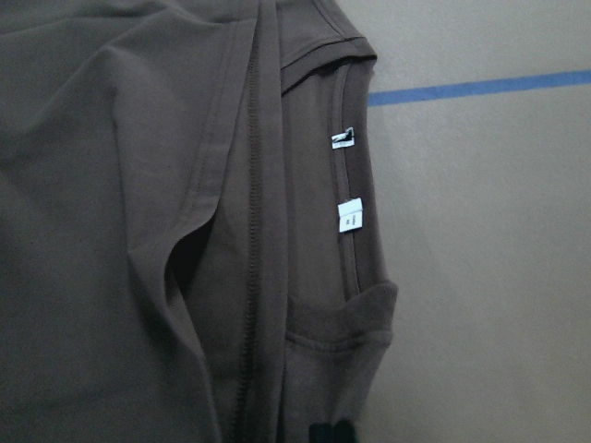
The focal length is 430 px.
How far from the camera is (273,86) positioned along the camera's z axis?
27.6cm

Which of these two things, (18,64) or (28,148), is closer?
(28,148)

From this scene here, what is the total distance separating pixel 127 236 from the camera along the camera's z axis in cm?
24.2

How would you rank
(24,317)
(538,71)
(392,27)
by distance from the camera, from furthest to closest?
(392,27)
(538,71)
(24,317)

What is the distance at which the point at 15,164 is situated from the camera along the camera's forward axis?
271 millimetres

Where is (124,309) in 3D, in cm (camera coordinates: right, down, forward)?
(-9.3, 4.8, 23.0)

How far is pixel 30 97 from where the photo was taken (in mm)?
292

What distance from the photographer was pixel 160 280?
0.734ft

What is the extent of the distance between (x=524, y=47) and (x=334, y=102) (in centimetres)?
13.0

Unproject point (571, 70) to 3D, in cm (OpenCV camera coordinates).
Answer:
(17.1, -9.3, 26.5)

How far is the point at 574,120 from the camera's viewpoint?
251mm

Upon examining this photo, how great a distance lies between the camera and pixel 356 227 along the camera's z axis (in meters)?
0.238

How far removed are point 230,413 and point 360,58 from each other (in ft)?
0.733

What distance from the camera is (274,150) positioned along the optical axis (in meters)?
0.258

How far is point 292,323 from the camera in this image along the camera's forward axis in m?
0.217

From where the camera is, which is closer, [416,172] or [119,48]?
[416,172]

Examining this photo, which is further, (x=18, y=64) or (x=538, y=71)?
(x=18, y=64)

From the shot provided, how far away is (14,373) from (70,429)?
0.043 metres

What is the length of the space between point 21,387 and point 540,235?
28.0 cm

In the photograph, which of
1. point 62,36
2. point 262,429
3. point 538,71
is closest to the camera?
point 262,429

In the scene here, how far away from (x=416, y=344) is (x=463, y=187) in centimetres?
9.2

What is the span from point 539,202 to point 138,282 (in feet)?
0.729

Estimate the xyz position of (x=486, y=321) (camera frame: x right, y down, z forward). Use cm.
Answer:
(9.3, 5.0, 21.0)
